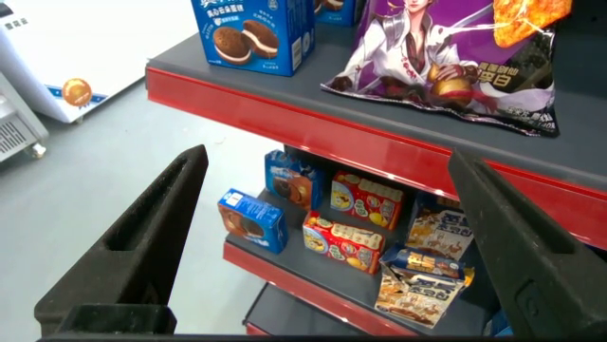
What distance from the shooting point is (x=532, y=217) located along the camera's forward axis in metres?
0.09

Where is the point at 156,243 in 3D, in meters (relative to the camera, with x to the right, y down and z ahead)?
(-0.041, 0.018, 0.085)

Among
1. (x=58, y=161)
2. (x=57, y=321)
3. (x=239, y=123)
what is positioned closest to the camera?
(x=57, y=321)

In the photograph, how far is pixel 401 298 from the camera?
0.48 metres

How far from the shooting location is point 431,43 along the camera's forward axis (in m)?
0.24

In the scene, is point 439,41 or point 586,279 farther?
point 439,41

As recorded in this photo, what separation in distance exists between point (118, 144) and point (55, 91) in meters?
0.44

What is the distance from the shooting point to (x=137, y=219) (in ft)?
0.29

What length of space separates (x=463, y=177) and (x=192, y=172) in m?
0.10

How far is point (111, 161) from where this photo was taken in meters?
1.54

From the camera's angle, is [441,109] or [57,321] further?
[441,109]

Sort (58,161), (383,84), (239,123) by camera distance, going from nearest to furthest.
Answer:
(383,84)
(239,123)
(58,161)

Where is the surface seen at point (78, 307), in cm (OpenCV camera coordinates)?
(-4.7, 2.7, 6.3)

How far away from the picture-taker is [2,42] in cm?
143.7

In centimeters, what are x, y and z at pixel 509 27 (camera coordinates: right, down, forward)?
(14.6, -10.8, 22.1)

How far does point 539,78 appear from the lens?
0.23 metres

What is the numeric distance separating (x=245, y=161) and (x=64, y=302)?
1.49 metres

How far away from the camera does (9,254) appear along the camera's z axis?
1.22m

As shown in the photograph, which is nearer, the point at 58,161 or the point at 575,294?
the point at 575,294

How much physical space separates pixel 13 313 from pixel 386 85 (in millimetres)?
1447

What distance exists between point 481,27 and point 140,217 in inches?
10.04

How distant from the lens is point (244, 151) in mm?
1576

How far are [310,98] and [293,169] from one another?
33.6 cm
